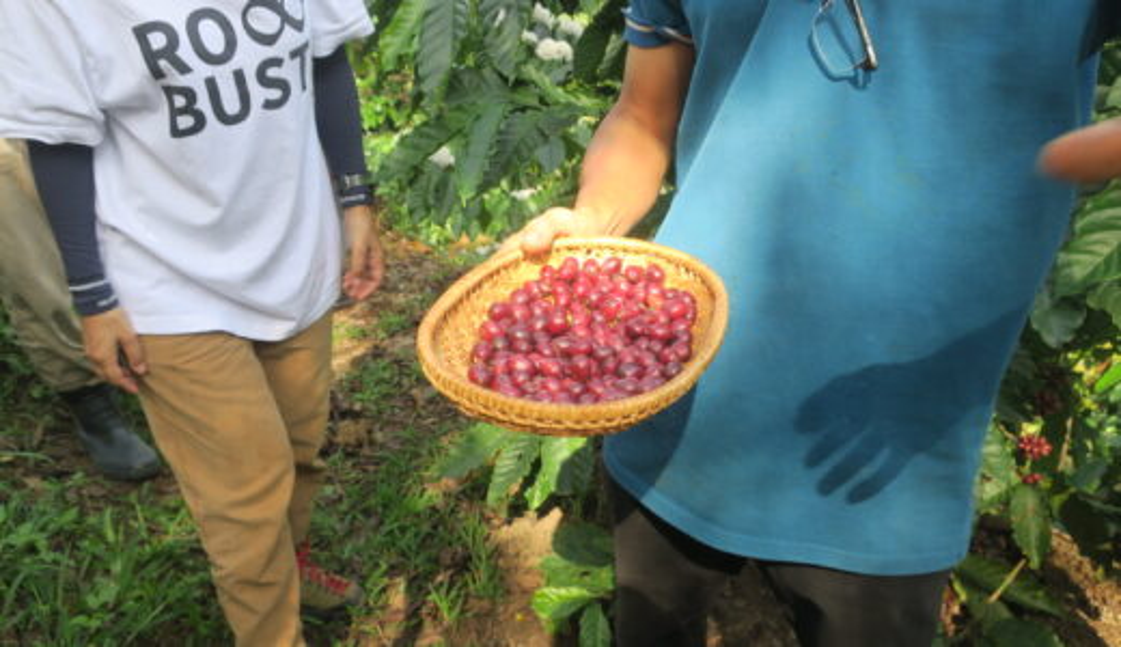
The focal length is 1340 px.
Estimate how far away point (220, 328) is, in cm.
152.0
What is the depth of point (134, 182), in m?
1.457
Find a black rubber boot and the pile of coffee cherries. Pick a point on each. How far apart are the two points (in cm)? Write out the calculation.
Black rubber boot: at (111, 436), depth ≈ 216.8 cm
Pile of coffee cherries: at (585, 333), depth ≈ 133.9 cm
Offset in the image plane ≈ 77.3 cm
Depth offset = 216.8 - 133.9 = 82.9 cm
Straight-line distance = √(offset in the image plane² + depth offset²) = √(77.3² + 82.9²) = 113.3 cm
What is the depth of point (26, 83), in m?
1.341
